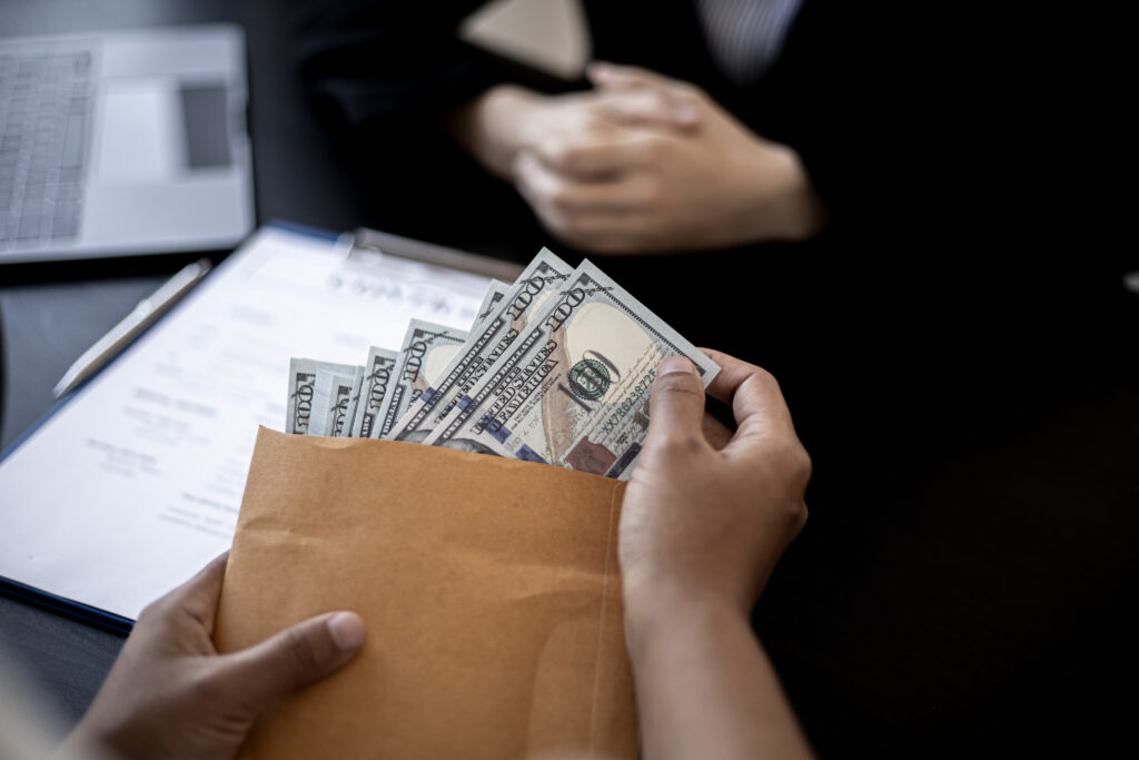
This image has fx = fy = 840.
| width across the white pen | 1.2cm |
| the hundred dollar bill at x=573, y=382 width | 6.9cm |
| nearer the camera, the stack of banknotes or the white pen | the stack of banknotes |
